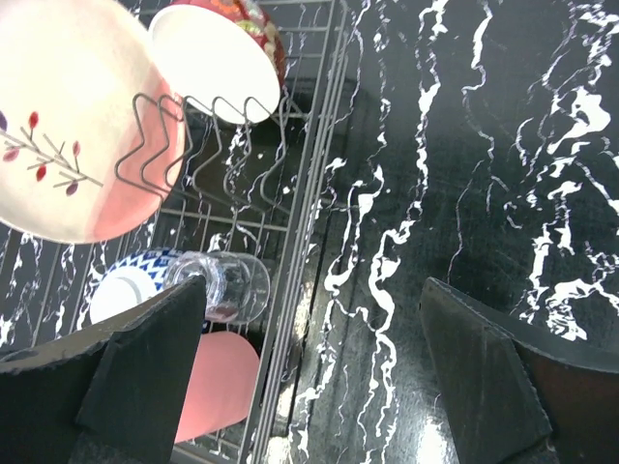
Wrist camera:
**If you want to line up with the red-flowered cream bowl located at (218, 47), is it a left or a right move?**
left

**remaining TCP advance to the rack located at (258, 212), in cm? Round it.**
18 centimeters

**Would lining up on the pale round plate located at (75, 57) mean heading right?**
no

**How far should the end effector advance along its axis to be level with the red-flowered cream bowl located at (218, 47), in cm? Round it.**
22 centimeters

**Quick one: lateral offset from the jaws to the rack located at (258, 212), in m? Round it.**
0.05 meters to the left

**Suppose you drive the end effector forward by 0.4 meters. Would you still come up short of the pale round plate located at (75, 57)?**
no

